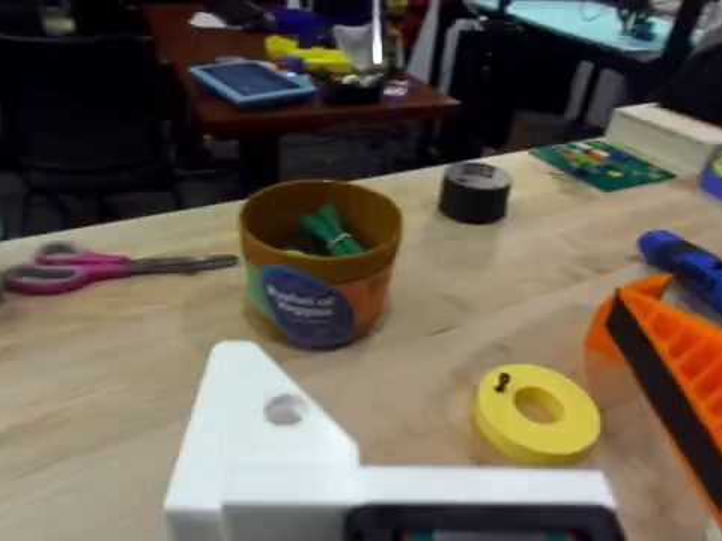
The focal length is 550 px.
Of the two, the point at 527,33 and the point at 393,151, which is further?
the point at 393,151

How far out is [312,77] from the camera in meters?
1.542

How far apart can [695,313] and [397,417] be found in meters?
0.342

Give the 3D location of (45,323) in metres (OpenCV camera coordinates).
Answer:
(-0.270, 0.046, 0.466)

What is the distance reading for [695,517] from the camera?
0.355 m

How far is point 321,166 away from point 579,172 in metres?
2.297

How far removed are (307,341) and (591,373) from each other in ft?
0.789

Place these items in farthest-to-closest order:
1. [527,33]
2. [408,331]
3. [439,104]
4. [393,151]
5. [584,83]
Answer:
[393,151] → [584,83] → [527,33] → [439,104] → [408,331]

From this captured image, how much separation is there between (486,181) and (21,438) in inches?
21.29

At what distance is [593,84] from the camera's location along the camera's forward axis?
262.0 centimetres

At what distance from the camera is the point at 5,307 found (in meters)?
0.479

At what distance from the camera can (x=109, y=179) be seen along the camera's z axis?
1746 millimetres

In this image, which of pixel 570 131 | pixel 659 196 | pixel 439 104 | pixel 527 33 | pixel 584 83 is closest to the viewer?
pixel 659 196

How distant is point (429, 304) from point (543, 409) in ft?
0.496

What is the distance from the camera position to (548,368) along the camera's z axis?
46.4cm

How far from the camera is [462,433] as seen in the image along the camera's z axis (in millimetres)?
399

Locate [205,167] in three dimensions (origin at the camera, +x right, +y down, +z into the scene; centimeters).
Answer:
(-79.6, -52.6, 279.8)

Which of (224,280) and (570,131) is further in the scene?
(570,131)

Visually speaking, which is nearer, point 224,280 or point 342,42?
point 224,280

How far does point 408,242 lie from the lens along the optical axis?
62.7 cm

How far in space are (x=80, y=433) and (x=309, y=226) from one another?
0.251 m

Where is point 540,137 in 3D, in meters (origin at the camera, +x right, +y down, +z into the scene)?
(0.747, -0.553, 2.292)

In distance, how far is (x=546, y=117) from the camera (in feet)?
7.950
